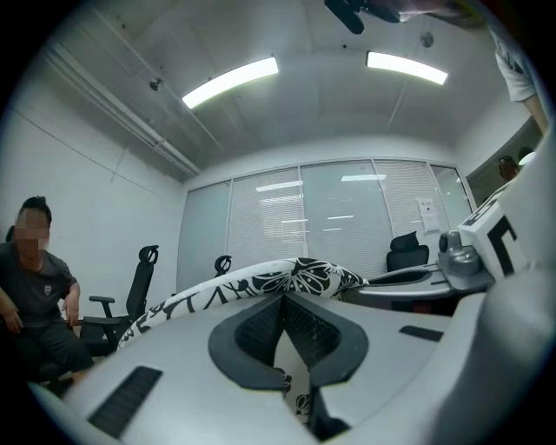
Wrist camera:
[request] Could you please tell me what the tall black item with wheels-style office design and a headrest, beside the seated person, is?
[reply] An office chair
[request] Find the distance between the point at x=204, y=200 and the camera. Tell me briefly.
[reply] The distance between the lens and the point at x=204, y=200 is 2.07 m.
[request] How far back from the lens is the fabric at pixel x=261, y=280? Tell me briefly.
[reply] The depth of the fabric at pixel x=261, y=280 is 0.10 m.
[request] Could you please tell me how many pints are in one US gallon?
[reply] 8 pints
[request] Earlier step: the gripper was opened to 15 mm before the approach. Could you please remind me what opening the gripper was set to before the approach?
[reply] The gripper was opened to 15 mm.
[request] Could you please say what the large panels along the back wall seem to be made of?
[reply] They seem to be made of glass.
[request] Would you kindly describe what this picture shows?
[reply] A wide-angle view from a gripper shows an office-like room with a black-and-white patterned item in front, a seated person on the left, and a wall of glass panels with blinds at the back.
